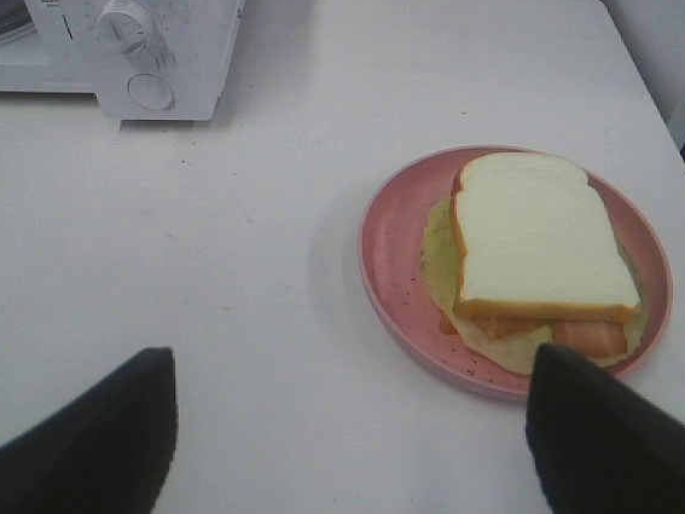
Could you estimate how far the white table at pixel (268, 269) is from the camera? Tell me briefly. Approximately 0.439 metres.
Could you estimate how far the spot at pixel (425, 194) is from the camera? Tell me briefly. Approximately 0.467 metres.
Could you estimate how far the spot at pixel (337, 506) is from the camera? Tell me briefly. Approximately 0.337 metres.
